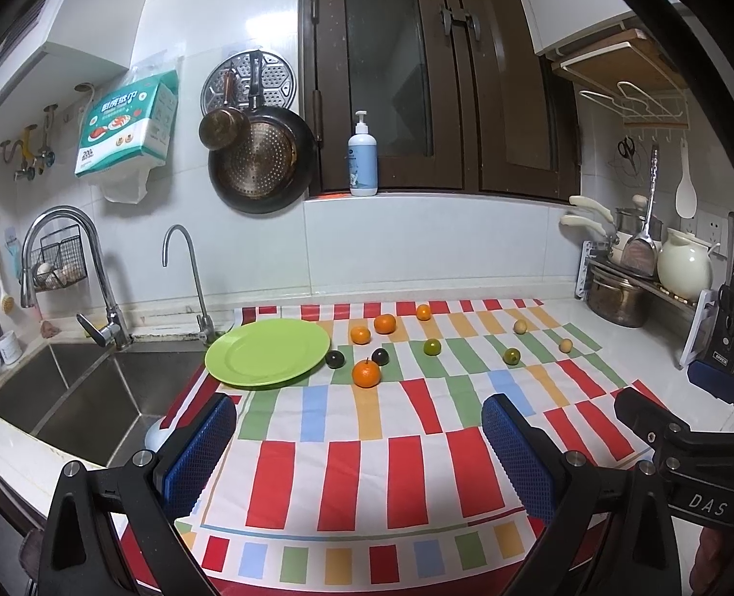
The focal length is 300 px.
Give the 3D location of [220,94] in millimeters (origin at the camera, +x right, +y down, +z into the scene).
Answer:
(-306, -439, 467)

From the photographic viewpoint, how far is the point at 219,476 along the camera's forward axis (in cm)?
25.1

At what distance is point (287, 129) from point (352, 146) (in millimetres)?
142

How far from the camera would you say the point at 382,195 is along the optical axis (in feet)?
2.015

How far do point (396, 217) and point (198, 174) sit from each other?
443 mm

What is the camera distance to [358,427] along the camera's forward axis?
334mm

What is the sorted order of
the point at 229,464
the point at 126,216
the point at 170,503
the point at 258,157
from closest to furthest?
the point at 170,503
the point at 229,464
the point at 258,157
the point at 126,216

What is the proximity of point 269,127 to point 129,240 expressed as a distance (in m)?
0.449

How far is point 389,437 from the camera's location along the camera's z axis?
316 mm

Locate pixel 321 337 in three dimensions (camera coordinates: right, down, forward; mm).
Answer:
(-81, 69, 519)

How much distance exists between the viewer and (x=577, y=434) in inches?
10.90

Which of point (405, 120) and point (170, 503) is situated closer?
point (170, 503)

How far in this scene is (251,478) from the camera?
0.256m

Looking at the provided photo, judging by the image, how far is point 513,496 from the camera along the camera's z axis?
0.721 feet

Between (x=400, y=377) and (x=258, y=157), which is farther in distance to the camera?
(x=258, y=157)

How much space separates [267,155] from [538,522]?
26.57 inches

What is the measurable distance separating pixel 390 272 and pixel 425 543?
539 millimetres

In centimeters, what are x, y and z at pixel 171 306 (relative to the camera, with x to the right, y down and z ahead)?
(-48.5, 1.5, 62.4)

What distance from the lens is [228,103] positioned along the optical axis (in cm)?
45.5

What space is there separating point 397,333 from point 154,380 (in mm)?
573

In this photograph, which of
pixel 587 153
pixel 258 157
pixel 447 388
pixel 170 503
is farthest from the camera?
pixel 587 153

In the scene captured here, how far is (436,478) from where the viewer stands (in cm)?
25.7

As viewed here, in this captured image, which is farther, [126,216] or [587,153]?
[587,153]
